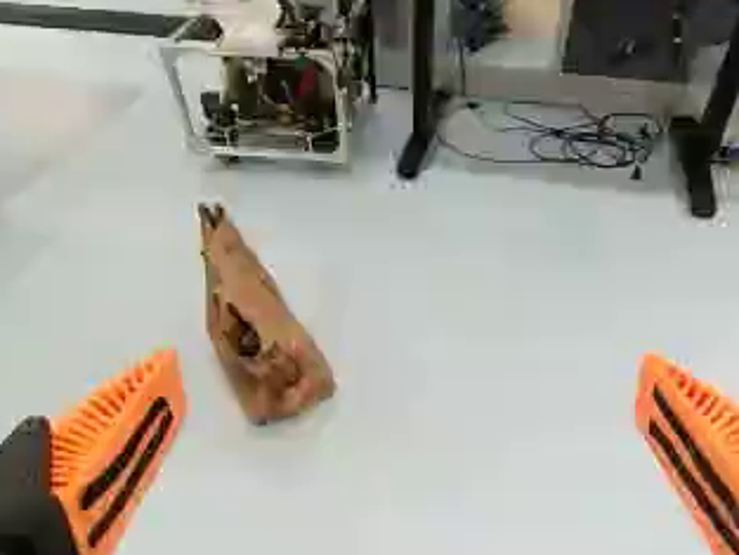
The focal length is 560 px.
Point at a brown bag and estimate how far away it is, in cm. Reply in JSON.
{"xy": [277, 369], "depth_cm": 99.0}
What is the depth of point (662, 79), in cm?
197.9
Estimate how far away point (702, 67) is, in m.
1.899
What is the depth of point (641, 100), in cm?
204.5
